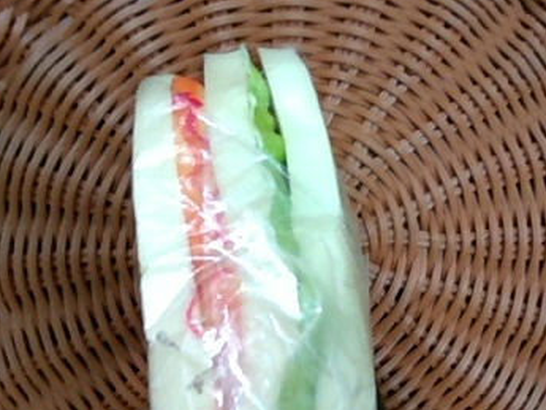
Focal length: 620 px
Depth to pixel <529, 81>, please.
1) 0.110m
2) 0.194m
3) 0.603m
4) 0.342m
2) 0.194m

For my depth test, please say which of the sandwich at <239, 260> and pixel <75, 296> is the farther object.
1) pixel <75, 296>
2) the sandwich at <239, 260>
1) pixel <75, 296>

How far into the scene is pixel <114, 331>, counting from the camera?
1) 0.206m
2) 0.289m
1) 0.206m

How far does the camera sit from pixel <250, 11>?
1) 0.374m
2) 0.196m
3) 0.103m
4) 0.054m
2) 0.196m

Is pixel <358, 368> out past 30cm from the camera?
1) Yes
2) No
2) No

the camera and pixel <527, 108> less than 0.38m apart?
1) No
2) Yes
2) Yes

